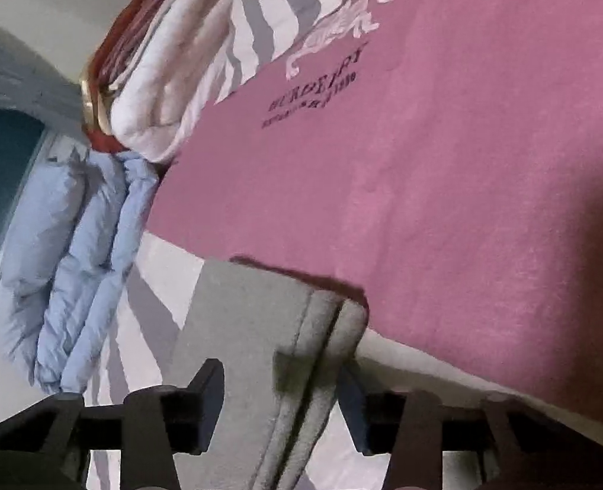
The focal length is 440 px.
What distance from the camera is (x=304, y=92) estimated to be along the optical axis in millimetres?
350

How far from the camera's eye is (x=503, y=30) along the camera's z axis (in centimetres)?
16.1

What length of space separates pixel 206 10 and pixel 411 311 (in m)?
0.865

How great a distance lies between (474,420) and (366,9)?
1.023 feet

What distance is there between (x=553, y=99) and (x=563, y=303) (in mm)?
71

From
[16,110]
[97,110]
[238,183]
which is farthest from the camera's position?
[16,110]

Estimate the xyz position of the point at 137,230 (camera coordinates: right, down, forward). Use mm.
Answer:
(-327, -30, 843)

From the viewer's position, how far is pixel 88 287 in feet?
2.727

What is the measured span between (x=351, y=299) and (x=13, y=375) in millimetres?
1889

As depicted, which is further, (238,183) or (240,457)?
(238,183)

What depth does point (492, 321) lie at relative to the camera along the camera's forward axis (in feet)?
0.395

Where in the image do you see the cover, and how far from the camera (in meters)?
(488, 138), 0.151 meters

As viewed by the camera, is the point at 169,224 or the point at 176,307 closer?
the point at 176,307

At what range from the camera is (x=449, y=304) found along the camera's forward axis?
13.8 centimetres

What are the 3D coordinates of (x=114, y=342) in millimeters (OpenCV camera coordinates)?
(-292, 151, 637)

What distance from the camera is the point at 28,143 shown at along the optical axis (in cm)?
159.9

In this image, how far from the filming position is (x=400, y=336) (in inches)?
5.94

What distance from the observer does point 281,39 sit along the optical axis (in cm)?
47.7
